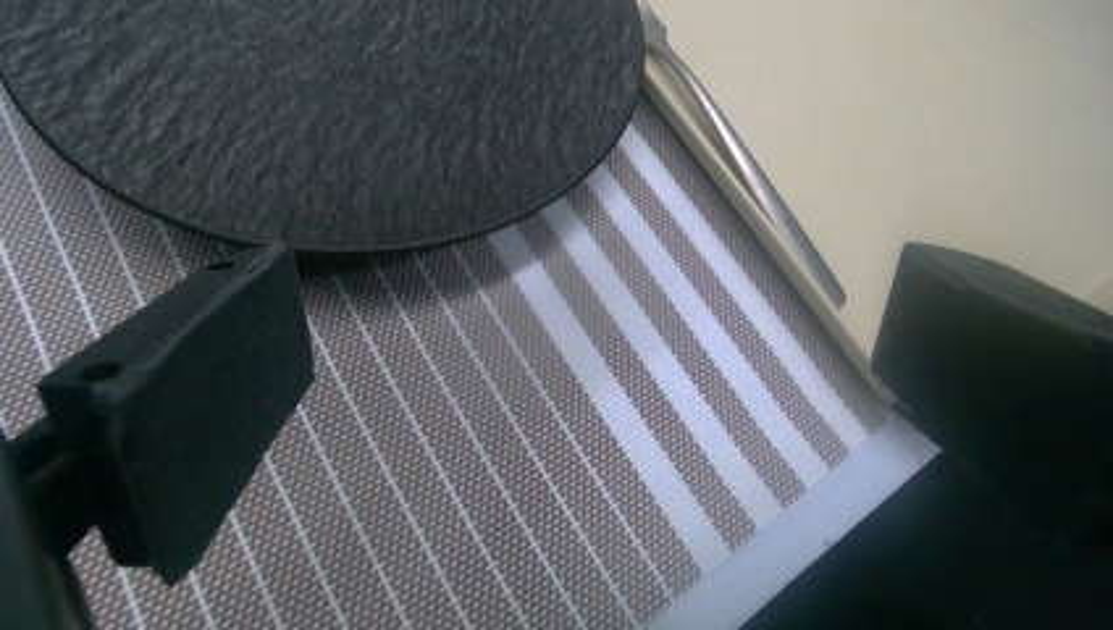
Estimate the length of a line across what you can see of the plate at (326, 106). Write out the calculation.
Real size ≈ 17.2 cm
Opposite edges: (35, 127), (623, 127)
Size in the image = 623 − 35 = 588 px
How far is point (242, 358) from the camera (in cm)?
7.0
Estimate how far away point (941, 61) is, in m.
0.279
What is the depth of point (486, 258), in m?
0.190
